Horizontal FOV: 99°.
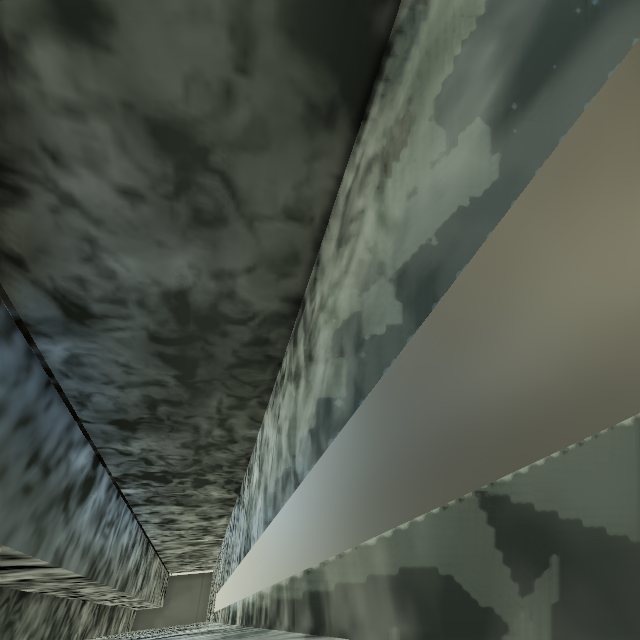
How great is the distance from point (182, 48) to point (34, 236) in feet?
0.416

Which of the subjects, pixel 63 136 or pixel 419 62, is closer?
pixel 419 62

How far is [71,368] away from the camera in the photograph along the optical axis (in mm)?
226

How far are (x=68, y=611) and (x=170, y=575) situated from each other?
92.9 cm

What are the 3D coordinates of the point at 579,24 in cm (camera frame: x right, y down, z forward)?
(3.6, -4.1, 3.8)

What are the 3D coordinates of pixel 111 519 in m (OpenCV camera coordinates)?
(-0.324, 0.310, 0.424)

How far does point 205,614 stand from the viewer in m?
1.206

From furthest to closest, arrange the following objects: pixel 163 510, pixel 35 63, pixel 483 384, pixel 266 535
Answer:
pixel 163 510
pixel 266 535
pixel 35 63
pixel 483 384

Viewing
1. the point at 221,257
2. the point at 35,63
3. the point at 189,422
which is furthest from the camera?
the point at 189,422

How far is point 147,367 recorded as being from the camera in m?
0.233

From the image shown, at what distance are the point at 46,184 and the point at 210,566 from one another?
5.103 feet

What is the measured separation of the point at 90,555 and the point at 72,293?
414 millimetres

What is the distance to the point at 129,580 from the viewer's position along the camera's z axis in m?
0.583

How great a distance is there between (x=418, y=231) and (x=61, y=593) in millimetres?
792

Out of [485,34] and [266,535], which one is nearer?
[485,34]

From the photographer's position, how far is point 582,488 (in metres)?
0.030

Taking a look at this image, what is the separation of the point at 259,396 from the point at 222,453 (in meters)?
0.153

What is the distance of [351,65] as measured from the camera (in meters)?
0.113

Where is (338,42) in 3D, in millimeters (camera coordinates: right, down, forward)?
(7, -110, 108)

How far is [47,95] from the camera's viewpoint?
11.1cm

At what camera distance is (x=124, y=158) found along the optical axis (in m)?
0.128

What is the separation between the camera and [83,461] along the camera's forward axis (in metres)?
0.310

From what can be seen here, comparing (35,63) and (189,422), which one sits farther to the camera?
(189,422)
